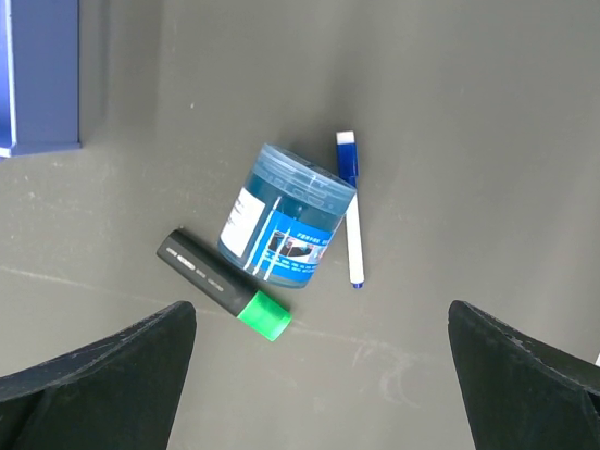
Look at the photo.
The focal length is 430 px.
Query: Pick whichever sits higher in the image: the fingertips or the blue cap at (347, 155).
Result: The blue cap at (347, 155).
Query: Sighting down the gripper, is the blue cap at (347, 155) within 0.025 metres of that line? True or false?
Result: False.
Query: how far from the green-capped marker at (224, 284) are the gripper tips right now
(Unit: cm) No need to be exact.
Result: Around 17 centimetres.
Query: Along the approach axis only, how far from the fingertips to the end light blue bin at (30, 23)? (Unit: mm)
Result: Around 151 millimetres.
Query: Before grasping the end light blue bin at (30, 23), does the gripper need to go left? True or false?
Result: True.
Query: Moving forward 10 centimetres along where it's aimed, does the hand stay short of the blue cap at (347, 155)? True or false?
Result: True.
